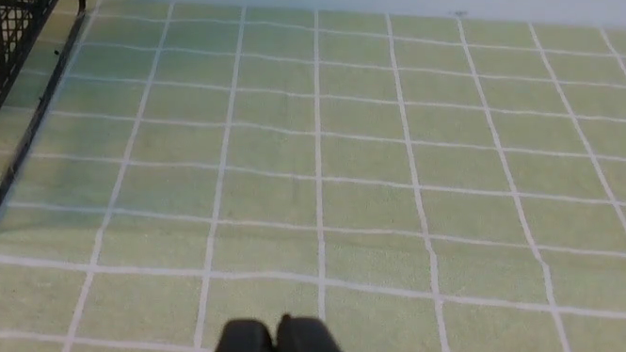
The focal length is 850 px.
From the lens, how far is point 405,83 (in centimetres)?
52.3

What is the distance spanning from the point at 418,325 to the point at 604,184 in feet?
0.503

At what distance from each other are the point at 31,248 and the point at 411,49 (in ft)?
0.951

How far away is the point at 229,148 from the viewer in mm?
449

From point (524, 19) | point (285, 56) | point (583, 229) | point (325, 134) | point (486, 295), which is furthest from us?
point (524, 19)

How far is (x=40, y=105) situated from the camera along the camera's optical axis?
461 millimetres

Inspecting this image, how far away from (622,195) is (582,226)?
0.039 meters

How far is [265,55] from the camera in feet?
1.760

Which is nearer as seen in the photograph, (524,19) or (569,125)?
(569,125)

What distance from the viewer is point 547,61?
561mm

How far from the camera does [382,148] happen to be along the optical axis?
1.518ft

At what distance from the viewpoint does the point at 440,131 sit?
0.481 m

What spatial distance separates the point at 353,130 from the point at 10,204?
188 millimetres

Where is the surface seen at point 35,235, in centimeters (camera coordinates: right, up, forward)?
(-12.5, -2.7, 37.7)

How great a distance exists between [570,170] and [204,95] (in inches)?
8.01

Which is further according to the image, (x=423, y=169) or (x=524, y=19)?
(x=524, y=19)

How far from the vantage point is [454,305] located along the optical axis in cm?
36.7

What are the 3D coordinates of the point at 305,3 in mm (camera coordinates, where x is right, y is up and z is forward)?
(-5, 121, 594)

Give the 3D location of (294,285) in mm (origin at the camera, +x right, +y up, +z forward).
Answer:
(-8, -47, 368)

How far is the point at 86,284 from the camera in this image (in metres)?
0.357

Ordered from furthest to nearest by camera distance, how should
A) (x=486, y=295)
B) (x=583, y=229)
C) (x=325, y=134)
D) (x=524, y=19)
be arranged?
(x=524, y=19) → (x=325, y=134) → (x=583, y=229) → (x=486, y=295)

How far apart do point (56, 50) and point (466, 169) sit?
10.11 inches

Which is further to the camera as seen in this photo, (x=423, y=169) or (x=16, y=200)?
(x=423, y=169)
